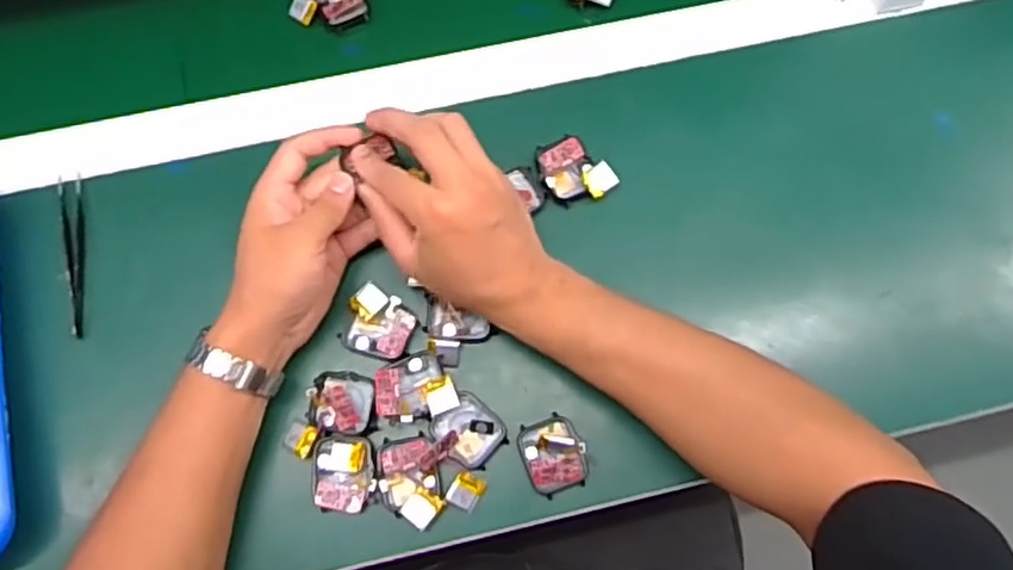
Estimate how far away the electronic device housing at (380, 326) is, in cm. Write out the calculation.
Edge pixels: (349, 299), (414, 330)
Physical size across the line of sight ≈ 4.8 cm
Size in pixels = sqrt((414 - 349)^2 + (330 - 299)^2) = 72 px
Focal length ≈ 730 px
Distance = focal length * physical size / size in pixels = 730 * 4.8 / 72 = 48.7 cm
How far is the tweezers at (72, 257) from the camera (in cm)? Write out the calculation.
Edge pixels: (69, 181), (80, 338)
Physical size across the line of sight ≈ 10.8 cm
Size in pixels = sqrt((80 - 69)^2 + (338 - 181)^2) = 157 px
Distance = focal length * physical size / size in pixels = 730 * 10.8 / 157 = 50.2 cm
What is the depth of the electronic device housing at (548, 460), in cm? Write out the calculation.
Edge pixels: (553, 412), (581, 484)
Physical size across the line of sight ≈ 5.0 cm
Size in pixels = sqrt((581 - 553)^2 + (484 - 412)^2) = 77 px
Distance = focal length * physical size / size in pixels = 730 * 5.0 / 77 = 47.4 cm
